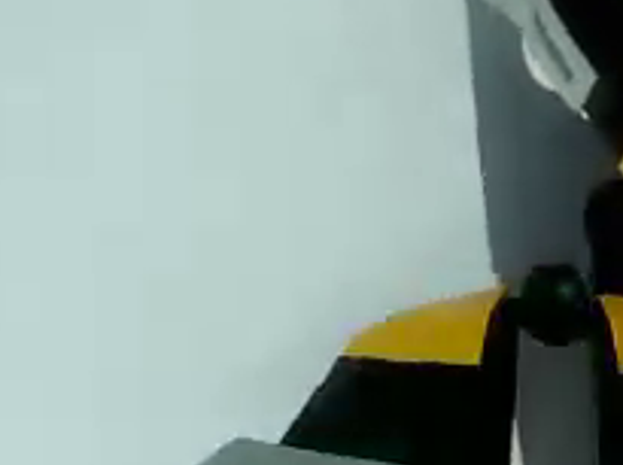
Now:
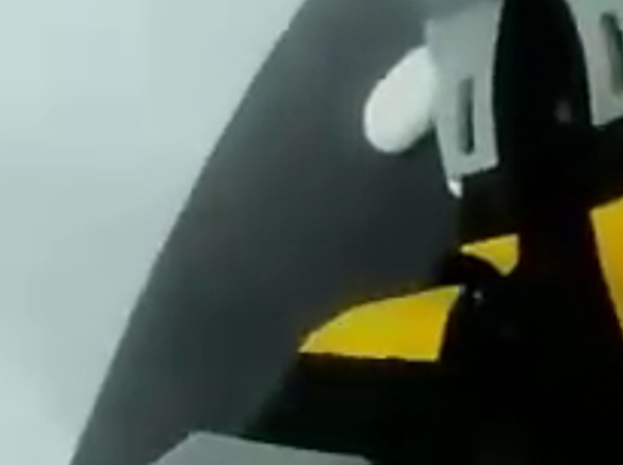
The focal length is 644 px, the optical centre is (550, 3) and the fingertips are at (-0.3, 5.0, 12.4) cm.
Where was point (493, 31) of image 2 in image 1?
out of view
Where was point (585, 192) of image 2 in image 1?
out of view
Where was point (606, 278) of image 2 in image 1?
out of view
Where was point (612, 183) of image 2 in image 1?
out of view
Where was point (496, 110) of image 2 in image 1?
[569, 28]
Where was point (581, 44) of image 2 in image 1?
out of view
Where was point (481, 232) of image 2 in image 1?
out of view
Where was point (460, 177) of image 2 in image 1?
[581, 106]
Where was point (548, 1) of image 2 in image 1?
out of view
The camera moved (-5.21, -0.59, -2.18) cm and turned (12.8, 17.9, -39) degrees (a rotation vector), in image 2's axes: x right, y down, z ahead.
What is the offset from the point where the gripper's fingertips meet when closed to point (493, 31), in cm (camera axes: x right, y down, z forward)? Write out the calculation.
In image 1: out of view, so can't triangulate
Estimated depth ≈ 21.1 cm
Right of the camera = (x − centre x) × depth ÷ focal length = (493 − 550) × 21.1 ÷ 644 = -1.9 cm
Down from the camera = (y − centre y) × depth ÷ focal length = (31 − 3) × 21.1 ÷ 644 = 0.9 cm
Offset = (right, down, depth) − fingertips = (-1.9, 0.9, 21.1) − (-0.3, 5.0, 12.4) = (-1.6, -4.1, 8.7) cm
Would the fingertips close on that exact spot? no
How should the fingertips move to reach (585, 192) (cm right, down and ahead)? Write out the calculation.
In image 1: out of view, so can't triangulate
Estimated depth ≈ 16.8 cm
Right of the camera ≈ 0.9 cm
Down from the camera ≈ 5.1 cm
Offset = (right, down, depth) − fingertips = (0.9, 5.1, 16.8) − (-0.3, 5.0, 12.4) = (1.2, 0.1, 4.4) cm
Would the fingertips close on that exact spot? no
